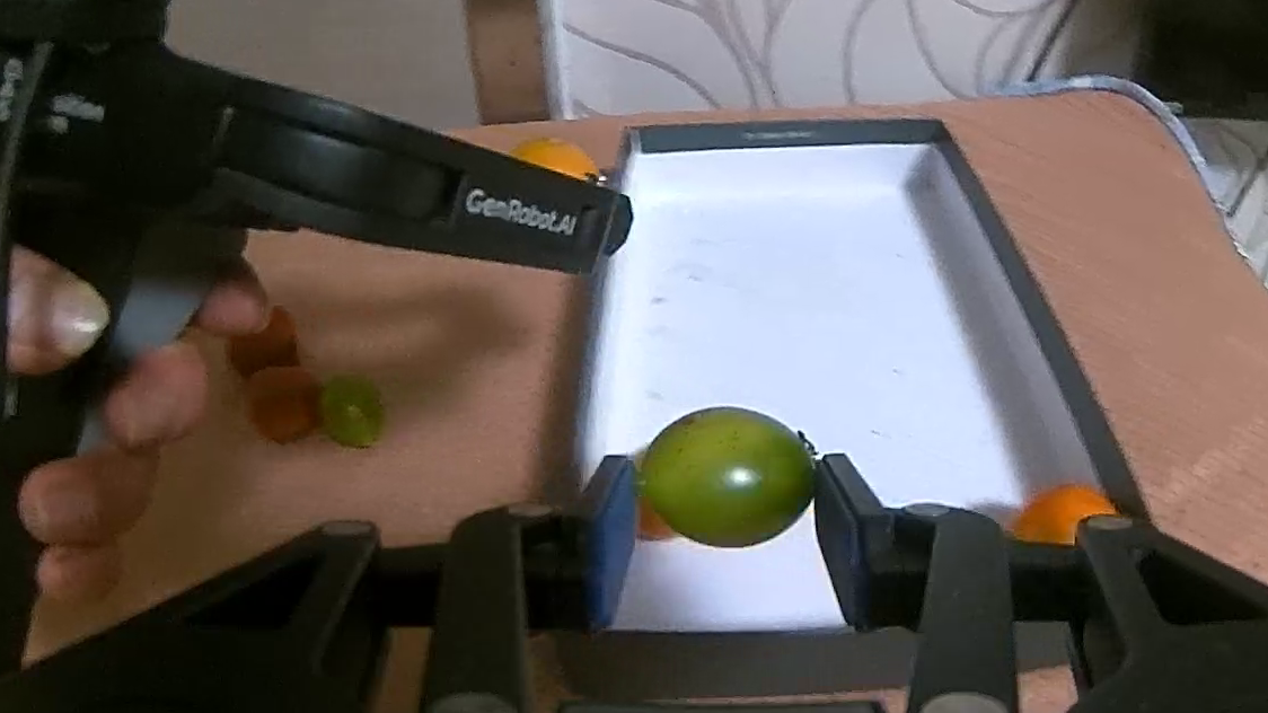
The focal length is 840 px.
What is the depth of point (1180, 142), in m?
0.559
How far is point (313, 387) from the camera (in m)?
0.303
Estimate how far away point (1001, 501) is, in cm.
27.3
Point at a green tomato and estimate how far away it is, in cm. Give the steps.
Location: (722, 474)
Edges: (725, 407), (725, 547)
Size in pixels = 547 − 407 = 140 px
Actual size ≈ 2.5 cm
Distance from the camera = focal length × actual size / size in pixels = 840 × 2.5 / 140 = 15.0 cm
